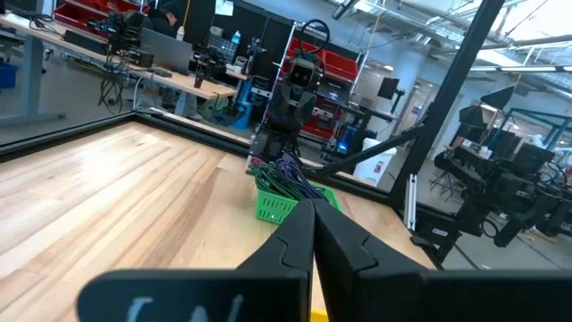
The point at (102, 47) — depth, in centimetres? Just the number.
183.6

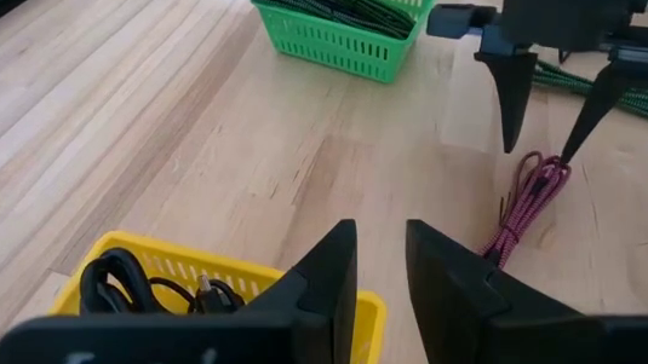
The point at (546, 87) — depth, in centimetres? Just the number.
36.2

